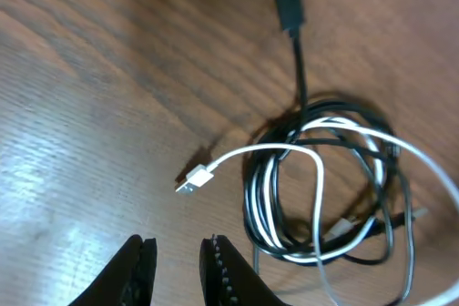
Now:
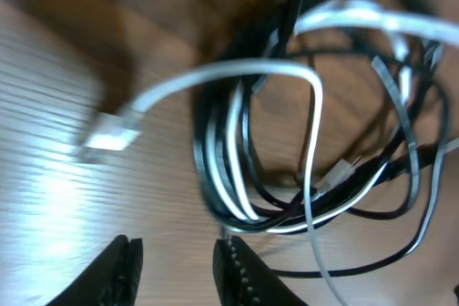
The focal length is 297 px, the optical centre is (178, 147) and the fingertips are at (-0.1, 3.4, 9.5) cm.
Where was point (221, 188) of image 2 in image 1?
[258, 220]
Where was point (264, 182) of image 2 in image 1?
[286, 226]
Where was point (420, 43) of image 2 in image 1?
[382, 142]
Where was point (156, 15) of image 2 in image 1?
[232, 116]
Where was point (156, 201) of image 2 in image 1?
[214, 228]
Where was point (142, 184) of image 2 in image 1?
[208, 214]
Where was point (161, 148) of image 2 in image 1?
[224, 192]
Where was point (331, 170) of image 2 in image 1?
[334, 225]
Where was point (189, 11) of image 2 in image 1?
[248, 116]
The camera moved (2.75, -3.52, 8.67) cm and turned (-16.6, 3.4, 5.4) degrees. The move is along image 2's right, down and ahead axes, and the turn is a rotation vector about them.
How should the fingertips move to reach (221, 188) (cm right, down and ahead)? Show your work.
Match in image 1: (258, 220)
Lens distortion: small
With the camera's turn undone = (258, 220) rotated by (16.6, -3.4, -5.4) degrees = (240, 126)
Disparity in y = 126 - 188 = -62 px
Pixels from centre = 126 - 147 = -21 px
Depth = (focal length · move down - pixels from centre · move ahead) / disparity = (297 · (-3.52) - (-21) · 8.67) / (-62) = (-1045.44 - (-182.07)) / (-62) = -863.37 / (-62) = 13.9 cm
Right of the camera = (x - centre x) · depth / focal length = (221 - 178) · 13.9 / 297 = 2.0 cm
Down from the camera = (y - centre y) · depth / focal length = (188 - 147) · 13.9 / 297 = 1.9 cm
From the fingertips = (right, down, depth) - fingertips = (2.0, 1.9, 13.9) - (-0.1, 3.4, 9.5) = (2.1, -1.5, 4.4) cm
Is that point where the fingertips would close? no
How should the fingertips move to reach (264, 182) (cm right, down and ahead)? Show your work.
Match in image 1: (286, 226)
Lens distortion: small
With the camera's turn undone = (286, 226) rotated by (16.6, -3.4, -5.4) degrees = (266, 128)
Disparity in y = 128 - 182 = -54 px
Pixels from centre = 128 - 147 = -19 px
Depth = (focal length · move down - pixels from centre · move ahead) / disparity = (297 · (-3.52) - (-19) · 8.67) / (-54) = (-1045.44 - (-164.73)) / (-54) = -880.71 / (-54) = 16.3 cm
Right of the camera = (x - centre x) · depth / focal length = (264 - 178) · 16.3 / 297 = 4.7 cm
Down from the camera = (y - centre y) · depth / focal length = (182 - 147) · 16.3 / 297 = 1.9 cm
From the fingertips = (right, down, depth) - fingertips = (4.7, 1.9, 16.3) - (-0.1, 3.4, 9.5) = (4.8, -1.5, 6.8) cm
Is that point where the fingertips would close? no
